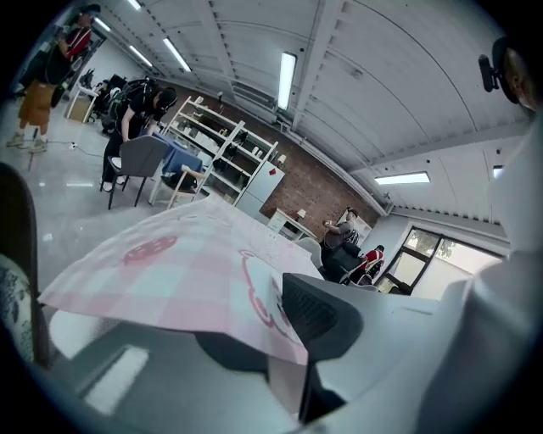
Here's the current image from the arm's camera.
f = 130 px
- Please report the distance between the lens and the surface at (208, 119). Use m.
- Depth: 2.730m.
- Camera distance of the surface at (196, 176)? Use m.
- That's 1.263m.
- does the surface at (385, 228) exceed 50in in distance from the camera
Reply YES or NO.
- YES.
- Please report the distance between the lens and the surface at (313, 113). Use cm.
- Approximately 216.2cm.
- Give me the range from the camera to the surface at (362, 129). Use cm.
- The surface at (362, 129) sits about 172.5cm away.
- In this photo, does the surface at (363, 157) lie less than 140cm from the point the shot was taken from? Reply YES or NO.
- NO.
